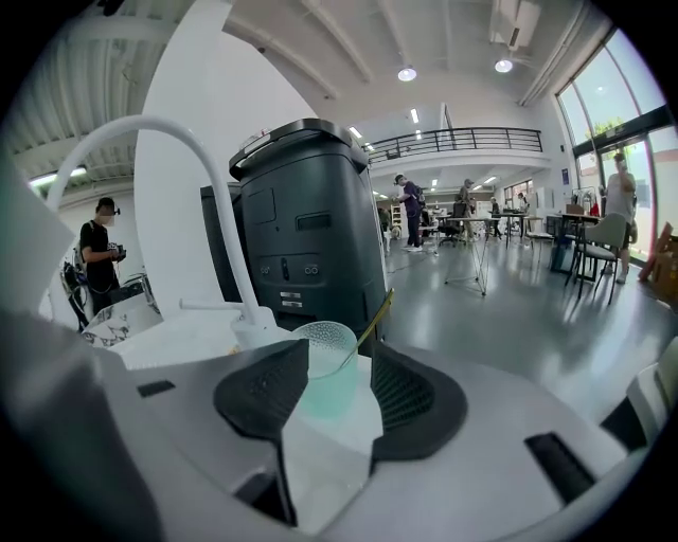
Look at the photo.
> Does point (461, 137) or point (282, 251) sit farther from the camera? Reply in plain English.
It would be point (461, 137).
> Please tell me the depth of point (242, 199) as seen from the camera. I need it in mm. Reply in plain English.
Roughly 625 millimeters.
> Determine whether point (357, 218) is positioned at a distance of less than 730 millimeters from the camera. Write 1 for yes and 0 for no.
1
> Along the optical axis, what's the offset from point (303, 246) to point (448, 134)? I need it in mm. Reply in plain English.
Roughly 2963 millimeters farther from the camera.
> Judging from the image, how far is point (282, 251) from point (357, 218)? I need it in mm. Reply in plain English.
296 millimeters or so.
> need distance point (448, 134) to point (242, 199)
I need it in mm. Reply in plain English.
Straight line: 6076 millimeters.
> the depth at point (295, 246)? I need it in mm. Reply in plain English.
It's 545 millimeters away.
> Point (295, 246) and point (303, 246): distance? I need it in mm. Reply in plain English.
Looks like 34 millimeters.
